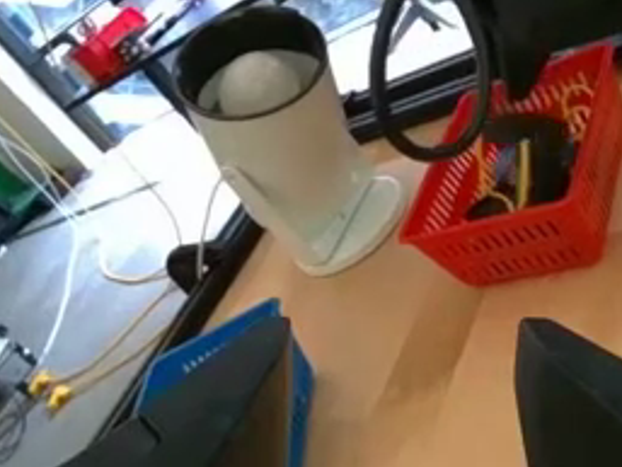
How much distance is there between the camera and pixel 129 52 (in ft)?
8.708

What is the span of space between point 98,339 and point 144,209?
103.7cm

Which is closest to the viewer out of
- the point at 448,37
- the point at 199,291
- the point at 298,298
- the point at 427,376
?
the point at 427,376

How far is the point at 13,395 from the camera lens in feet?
10.862

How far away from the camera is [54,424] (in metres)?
2.842

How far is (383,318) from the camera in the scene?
51.9 cm

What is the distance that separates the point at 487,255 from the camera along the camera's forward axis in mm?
447

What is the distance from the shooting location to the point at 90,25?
2717mm

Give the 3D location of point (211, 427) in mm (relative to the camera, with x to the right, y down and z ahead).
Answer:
(-9, 18, 72)

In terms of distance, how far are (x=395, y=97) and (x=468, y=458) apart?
447mm

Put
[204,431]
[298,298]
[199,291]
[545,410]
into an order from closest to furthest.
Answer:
[204,431] < [545,410] < [298,298] < [199,291]

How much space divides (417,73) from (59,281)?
12.024 ft

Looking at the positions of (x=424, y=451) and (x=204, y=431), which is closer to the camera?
(x=204, y=431)

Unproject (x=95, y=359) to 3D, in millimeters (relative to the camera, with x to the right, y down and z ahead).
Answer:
(-830, 484, 3046)

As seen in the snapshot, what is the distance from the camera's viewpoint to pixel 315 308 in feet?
1.909

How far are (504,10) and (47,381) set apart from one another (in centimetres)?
315.0

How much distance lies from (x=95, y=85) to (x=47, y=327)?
1.352 metres

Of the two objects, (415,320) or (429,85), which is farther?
(429,85)

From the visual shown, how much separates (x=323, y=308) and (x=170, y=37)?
2.154 meters

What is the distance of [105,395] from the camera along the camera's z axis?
108.10 inches

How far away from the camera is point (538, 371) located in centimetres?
9.5

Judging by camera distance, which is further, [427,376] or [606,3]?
[427,376]

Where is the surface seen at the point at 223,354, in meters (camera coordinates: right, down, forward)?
(-0.010, 0.014, 0.092)
